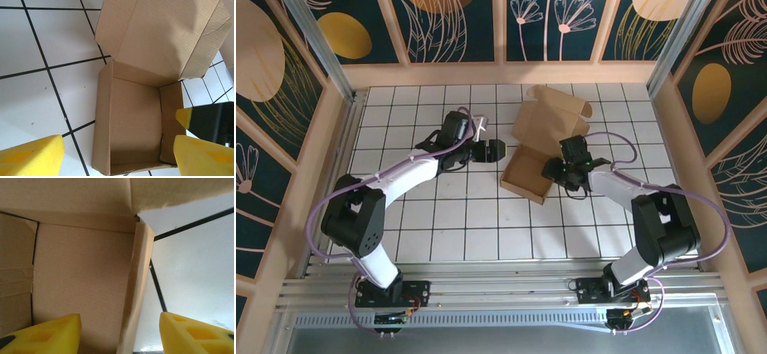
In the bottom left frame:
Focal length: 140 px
Please report the distance between the lens and the box floor at x=80, y=273.
A) 16.0 centimetres
B) 10.1 centimetres
A
When you look at this photo, can you tell me which of the two, the spot at x=113, y=315 or the spot at x=166, y=230, is positioned farther away from the camera that took it?
A) the spot at x=166, y=230
B) the spot at x=113, y=315
B
What is the depth separation between the spot at x=199, y=239 and the spot at x=144, y=330, the farther of the two?
A) 4.3 centimetres
B) 13.6 centimetres
C) 7.6 centimetres
D) 2.4 centimetres
D
Need to know if the spot at x=79, y=256 is further from the camera than the spot at x=218, y=297.
A) No
B) Yes
B
How far is it from the spot at x=218, y=297 over to the box floor at x=80, y=273?
A) 13.0 centimetres
B) 7.3 centimetres
C) 4.1 centimetres
D) 22.9 centimetres
A
how far the spot at x=199, y=239 from the spot at x=117, y=278
A) 4.0 centimetres
B) 7.8 centimetres
B
Work out how far the spot at x=117, y=278 is from the camera's viewpoint.
A) 27.2 centimetres
B) 14.3 centimetres
B
